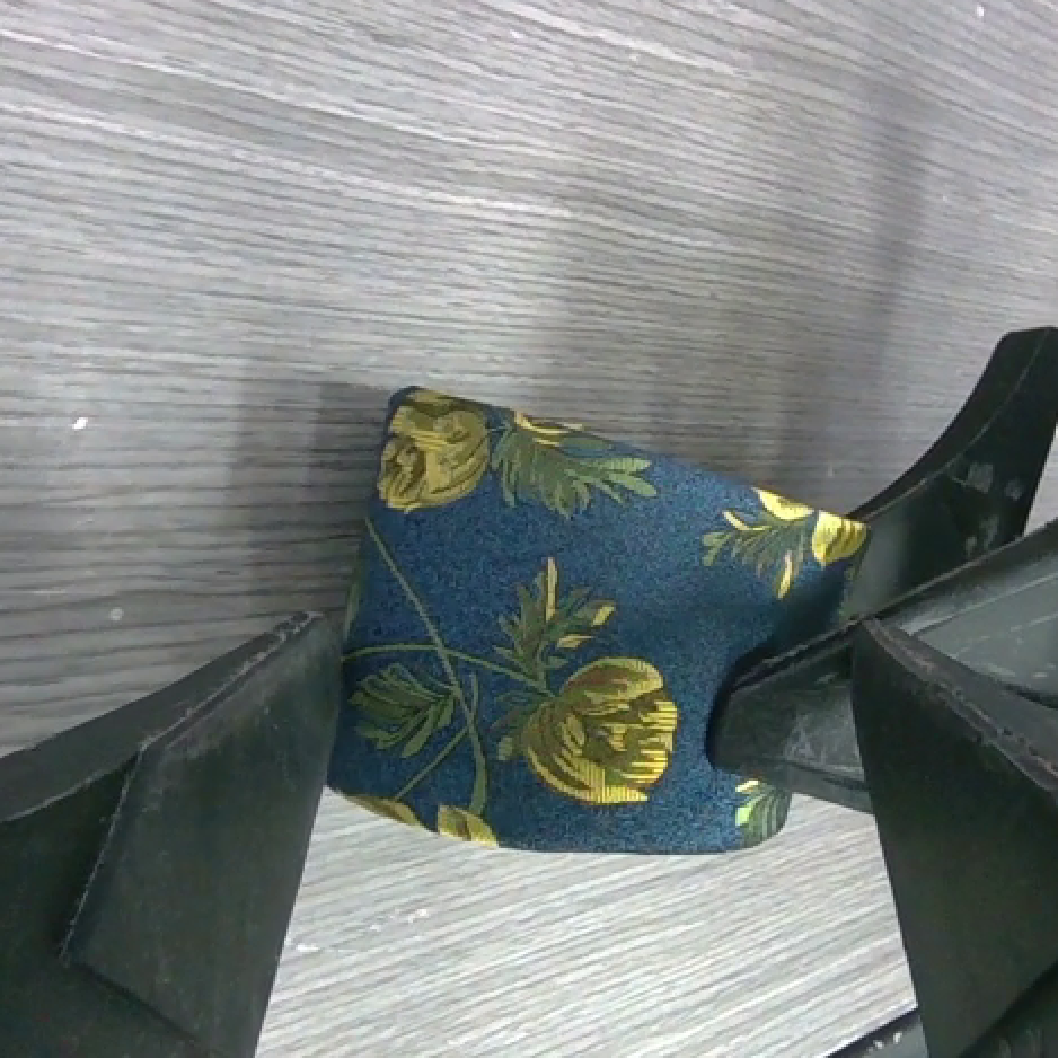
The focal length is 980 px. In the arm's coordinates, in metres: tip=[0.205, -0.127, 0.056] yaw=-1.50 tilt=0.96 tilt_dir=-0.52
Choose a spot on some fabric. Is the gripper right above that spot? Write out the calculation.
Fabric: pixel (578, 574)
Spot straight below the gripper: (592, 639)
Offset right in the picture ≈ -0.002 m
Offset up in the picture ≈ 0.010 m
Picture right, in the arm's axes = (cos(yaw), sin(yaw)) = (cos(-1.50), sin(-1.50)) = (0.071, -0.997)
Picture up, in the arm's axes = (-sin(yaw), cos(yaw)) = (0.997, 0.071)
Move = offset right · picture right + offset up · picture up = -0.002 · (0.071, -0.997) + 0.010 · (0.997, 0.071) = (0.010, 0.003) m
Target = tip + move = (0.205, -0.127) + (0.010, 0.003) = (0.215, -0.124) m
Length of the move = √(0.010² + 0.003²) = 0.010 m
Lined up (within 0.02 m)? 0.010 < 0.02, so yes
